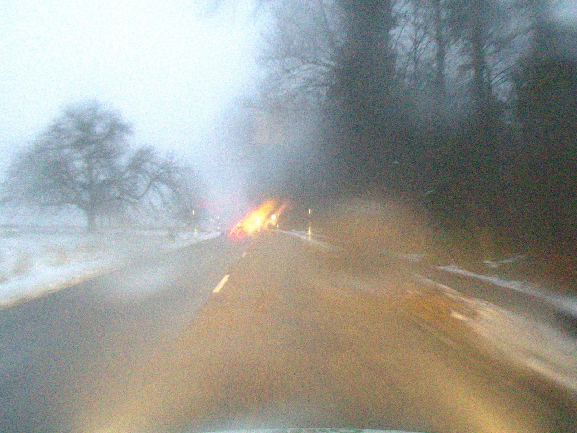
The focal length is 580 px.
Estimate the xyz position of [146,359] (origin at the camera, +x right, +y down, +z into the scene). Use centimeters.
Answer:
(-157, 151, 646)

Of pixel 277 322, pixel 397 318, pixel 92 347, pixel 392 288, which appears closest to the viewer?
pixel 92 347

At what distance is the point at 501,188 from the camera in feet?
70.6

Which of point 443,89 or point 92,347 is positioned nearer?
point 92,347

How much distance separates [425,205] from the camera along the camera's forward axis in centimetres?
2673

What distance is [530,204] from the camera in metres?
17.2

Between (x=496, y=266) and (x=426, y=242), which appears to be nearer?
(x=496, y=266)

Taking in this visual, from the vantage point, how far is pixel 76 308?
10.3m

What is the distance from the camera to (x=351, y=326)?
8.87 meters

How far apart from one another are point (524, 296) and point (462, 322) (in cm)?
402

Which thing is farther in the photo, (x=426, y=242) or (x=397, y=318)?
(x=426, y=242)

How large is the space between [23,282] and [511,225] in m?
16.0

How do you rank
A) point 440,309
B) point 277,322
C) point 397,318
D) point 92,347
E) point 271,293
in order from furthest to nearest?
1. point 271,293
2. point 440,309
3. point 397,318
4. point 277,322
5. point 92,347

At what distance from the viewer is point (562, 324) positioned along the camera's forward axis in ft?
28.8

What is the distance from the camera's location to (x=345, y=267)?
64.4ft

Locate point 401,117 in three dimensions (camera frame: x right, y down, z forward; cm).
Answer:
(518, -430, 2660)

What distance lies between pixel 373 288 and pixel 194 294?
4.23 meters

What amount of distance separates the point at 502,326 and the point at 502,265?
31.5 ft

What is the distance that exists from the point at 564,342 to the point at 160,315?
5.99m

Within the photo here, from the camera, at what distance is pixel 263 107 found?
1369 inches

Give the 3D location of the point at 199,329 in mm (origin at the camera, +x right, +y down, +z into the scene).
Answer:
(-1266, 1538, 8327)

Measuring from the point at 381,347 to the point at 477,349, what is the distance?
1.24 metres

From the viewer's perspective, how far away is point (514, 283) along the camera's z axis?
14.6 metres
